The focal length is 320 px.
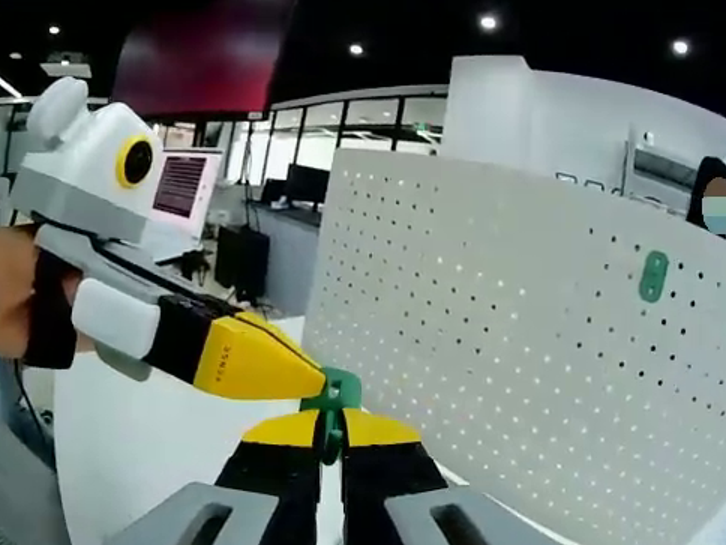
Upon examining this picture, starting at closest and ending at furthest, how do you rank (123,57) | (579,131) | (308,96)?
(123,57) → (579,131) → (308,96)

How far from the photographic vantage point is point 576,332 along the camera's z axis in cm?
25.0

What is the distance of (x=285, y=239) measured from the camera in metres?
2.361

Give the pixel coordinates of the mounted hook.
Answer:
(653,275)

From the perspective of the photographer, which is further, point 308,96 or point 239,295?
point 308,96

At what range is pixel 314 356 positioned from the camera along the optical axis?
52.4cm

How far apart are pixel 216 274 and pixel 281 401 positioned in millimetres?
2575

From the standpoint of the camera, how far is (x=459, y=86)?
96.77 inches

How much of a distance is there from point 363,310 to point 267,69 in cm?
48.0

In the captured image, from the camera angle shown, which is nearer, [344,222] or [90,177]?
[90,177]

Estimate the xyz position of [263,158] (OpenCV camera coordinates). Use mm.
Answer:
(-1801, -2099, 5354)

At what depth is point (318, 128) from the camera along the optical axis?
4.747 metres

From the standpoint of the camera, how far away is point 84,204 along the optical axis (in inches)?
3.78

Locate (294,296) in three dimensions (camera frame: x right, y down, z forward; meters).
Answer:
(-0.503, 0.180, 2.313)

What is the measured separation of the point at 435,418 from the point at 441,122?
143.53 inches

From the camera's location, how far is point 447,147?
2.629 meters

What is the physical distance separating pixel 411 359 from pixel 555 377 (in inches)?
7.14

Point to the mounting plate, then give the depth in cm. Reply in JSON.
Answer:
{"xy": [551, 341], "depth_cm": 26.8}

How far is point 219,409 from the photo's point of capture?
1.243 feet
